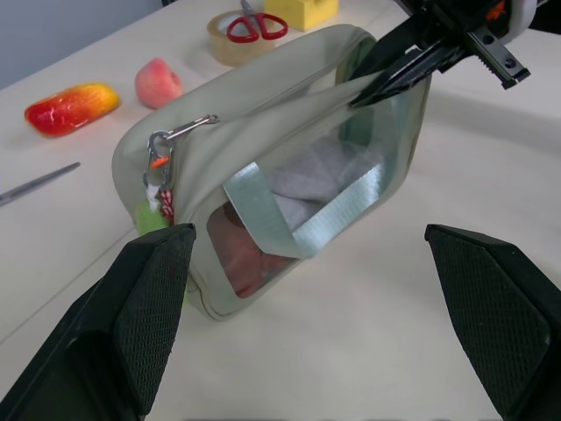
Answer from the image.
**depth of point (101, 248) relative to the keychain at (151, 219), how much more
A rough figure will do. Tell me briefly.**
Close to 143 mm.

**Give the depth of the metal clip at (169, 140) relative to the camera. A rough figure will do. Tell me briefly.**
The camera is 195 mm from the metal clip at (169, 140).

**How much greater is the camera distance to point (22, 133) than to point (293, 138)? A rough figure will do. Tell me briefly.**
by 242 mm

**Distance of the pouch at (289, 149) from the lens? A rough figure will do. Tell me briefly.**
Estimated at 215 mm.

